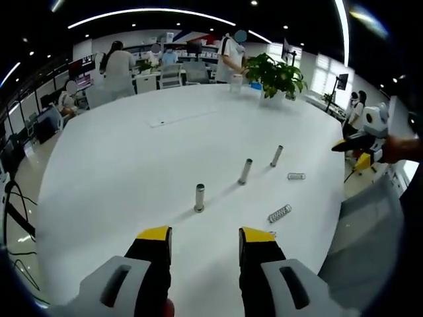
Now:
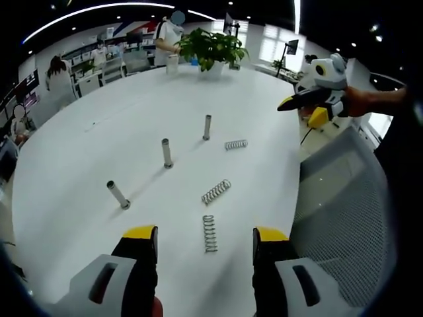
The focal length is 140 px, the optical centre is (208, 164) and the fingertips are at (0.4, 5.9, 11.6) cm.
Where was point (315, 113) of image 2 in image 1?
[361, 159]
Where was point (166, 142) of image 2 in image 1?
[250, 162]
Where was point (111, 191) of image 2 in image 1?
[198, 193]
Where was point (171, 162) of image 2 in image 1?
[245, 180]
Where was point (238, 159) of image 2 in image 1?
[297, 189]
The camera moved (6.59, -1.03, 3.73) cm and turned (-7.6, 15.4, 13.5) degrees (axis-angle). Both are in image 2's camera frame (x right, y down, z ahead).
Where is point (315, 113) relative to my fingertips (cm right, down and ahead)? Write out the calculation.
In image 1: (361, 159)
Lens distortion: too large to triangulate
Depth by eye ≈ 17.7 cm
Right of the camera ≈ 18.6 cm
Down from the camera ≈ -8.7 cm
Offset = (right, down, depth) - fingertips = (18.6, -8.7, 17.7) - (0.4, 5.9, 11.6) = (18.2, -14.6, 6.1) cm
If I closed now, would that point be between the fingertips? no
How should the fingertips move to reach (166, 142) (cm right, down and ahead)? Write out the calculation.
In image 1: (250, 162)
Lens distortion: too large to triangulate
Depth by eye ≈ 20.3 cm
Right of the camera ≈ -6.2 cm
Down from the camera ≈ -3.3 cm
Offset = (right, down, depth) - fingertips = (-6.2, -3.3, 20.3) - (0.4, 5.9, 11.6) = (-6.6, -9.2, 8.7) cm
If I closed now, would that point be between the fingertips? no
